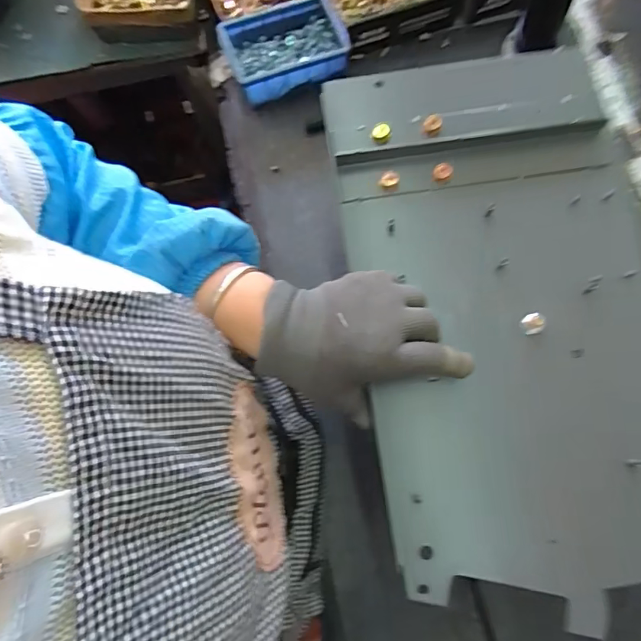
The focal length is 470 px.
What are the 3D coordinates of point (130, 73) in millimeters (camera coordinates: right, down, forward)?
(-254, -336, 687)

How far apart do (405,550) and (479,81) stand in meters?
0.408

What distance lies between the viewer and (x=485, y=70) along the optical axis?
0.427 m

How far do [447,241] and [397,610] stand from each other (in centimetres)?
38.3

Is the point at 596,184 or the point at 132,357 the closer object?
the point at 132,357

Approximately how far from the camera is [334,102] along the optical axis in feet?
1.408

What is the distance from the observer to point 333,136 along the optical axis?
0.414m

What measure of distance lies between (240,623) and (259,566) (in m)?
0.037

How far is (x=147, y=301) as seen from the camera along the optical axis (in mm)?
249

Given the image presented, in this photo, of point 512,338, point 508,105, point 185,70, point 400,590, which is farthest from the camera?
point 185,70

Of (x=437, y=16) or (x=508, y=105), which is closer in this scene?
(x=508, y=105)

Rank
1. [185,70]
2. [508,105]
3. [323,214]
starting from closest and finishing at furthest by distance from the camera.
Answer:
[508,105] → [323,214] → [185,70]

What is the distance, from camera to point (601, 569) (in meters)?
0.323

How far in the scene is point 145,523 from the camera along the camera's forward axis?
0.220 meters

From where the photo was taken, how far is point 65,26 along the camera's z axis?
69.4 centimetres

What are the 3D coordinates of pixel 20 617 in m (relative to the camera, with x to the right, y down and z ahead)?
(-0.108, 0.109, 0.178)

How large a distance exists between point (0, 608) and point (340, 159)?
363 millimetres

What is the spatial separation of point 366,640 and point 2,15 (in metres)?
0.892

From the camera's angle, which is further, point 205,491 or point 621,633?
point 621,633

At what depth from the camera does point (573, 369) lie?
0.364 metres

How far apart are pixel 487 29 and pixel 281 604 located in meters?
0.729

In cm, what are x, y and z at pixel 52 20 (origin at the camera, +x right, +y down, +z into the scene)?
(-35.4, -40.1, 69.1)

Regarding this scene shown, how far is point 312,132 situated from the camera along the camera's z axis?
0.615 metres
